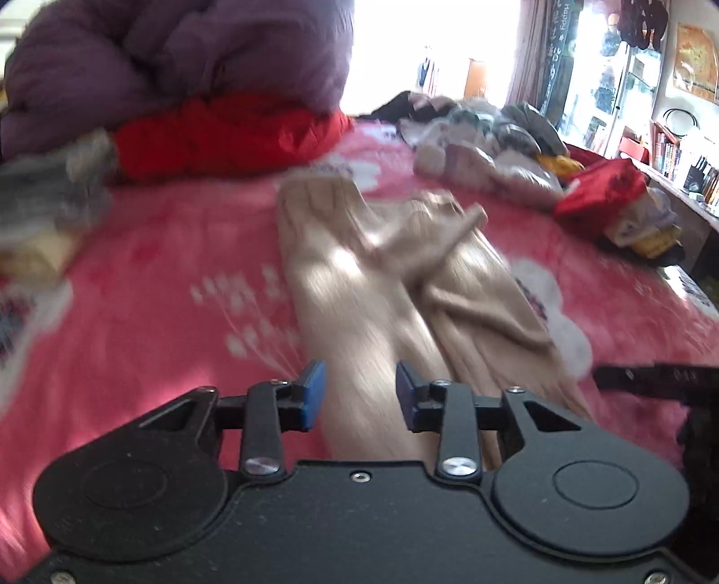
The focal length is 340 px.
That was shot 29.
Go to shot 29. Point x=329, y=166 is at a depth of 24.5 inches.
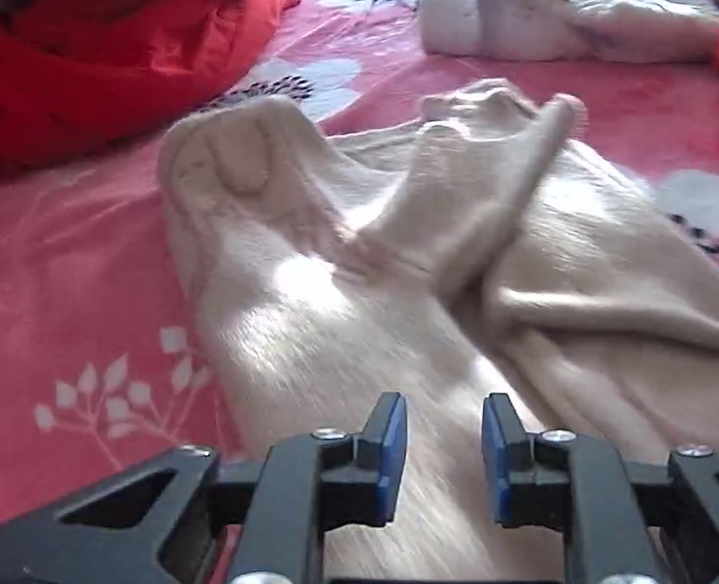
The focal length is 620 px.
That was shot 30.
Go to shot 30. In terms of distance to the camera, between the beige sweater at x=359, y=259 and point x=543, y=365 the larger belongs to the beige sweater at x=359, y=259.
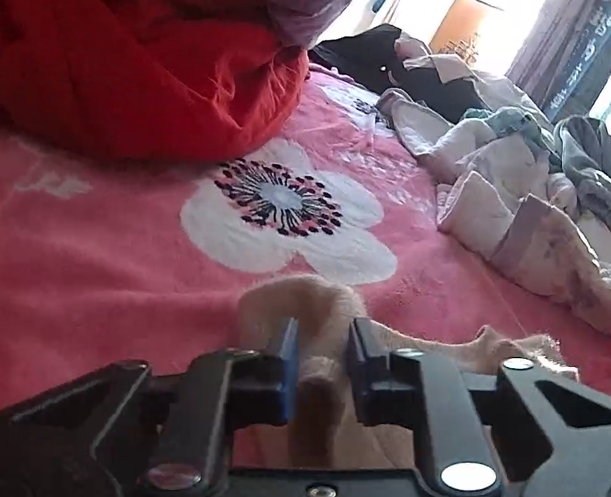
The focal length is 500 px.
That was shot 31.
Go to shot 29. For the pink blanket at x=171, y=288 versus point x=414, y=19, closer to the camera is the pink blanket at x=171, y=288.
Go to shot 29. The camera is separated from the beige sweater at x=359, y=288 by 11.7 inches.
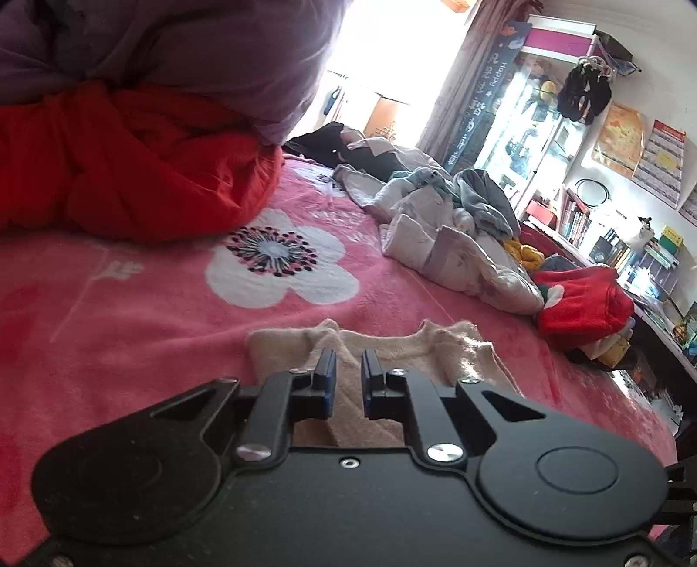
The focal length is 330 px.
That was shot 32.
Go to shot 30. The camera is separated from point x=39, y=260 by 14.6 inches.
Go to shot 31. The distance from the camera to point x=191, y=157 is 14.0 inches.
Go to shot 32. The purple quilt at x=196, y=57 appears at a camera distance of 9.5 inches.
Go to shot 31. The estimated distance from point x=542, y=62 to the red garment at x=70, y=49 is 89.2 inches.
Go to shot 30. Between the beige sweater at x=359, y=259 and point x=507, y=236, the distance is 2.8 inches.
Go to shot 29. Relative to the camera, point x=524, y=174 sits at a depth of 20.3 inches.
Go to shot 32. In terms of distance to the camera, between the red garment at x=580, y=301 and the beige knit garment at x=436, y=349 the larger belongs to the red garment.
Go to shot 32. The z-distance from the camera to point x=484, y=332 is 16.0 inches.
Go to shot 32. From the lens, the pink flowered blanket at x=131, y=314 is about 7.6 inches away.
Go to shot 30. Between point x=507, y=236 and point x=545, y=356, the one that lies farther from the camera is point x=507, y=236.
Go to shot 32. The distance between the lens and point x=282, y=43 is 10.6 inches.
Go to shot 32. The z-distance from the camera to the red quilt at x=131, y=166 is 9.0 inches.
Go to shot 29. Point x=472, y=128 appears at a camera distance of 27.5 inches.
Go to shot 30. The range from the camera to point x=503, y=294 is 10.2 inches.
